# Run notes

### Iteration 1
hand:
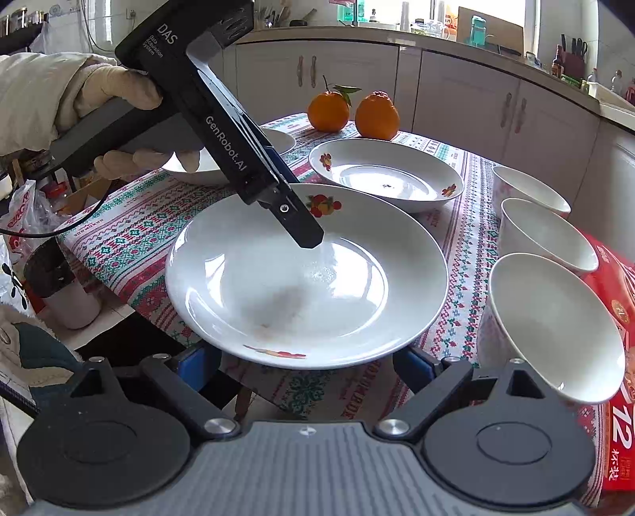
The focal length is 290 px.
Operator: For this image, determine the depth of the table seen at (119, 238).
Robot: 24.8 centimeters
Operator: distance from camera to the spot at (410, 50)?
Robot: 81.1 centimeters
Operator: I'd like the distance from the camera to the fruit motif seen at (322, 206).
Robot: 25.5 centimeters

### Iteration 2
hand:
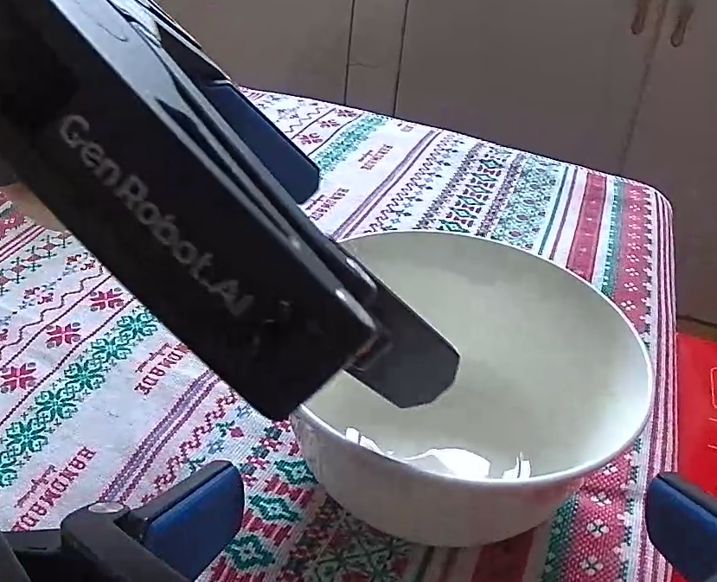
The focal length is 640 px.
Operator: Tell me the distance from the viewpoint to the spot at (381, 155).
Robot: 40.8 centimeters
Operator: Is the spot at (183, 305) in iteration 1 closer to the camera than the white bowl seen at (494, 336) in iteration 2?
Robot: yes
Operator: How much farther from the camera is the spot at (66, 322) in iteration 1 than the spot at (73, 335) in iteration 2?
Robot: 50.3 centimeters
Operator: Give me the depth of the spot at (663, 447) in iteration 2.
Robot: 21.4 centimeters
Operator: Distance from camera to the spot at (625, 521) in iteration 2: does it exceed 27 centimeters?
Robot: no
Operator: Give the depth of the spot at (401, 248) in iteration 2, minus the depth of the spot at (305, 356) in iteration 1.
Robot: 7.0 centimeters
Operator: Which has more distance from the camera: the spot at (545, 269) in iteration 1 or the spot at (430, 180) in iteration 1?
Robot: the spot at (430, 180) in iteration 1
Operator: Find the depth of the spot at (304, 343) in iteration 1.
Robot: 15.7 centimeters
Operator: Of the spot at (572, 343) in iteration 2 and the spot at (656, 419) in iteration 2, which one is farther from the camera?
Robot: the spot at (656, 419) in iteration 2
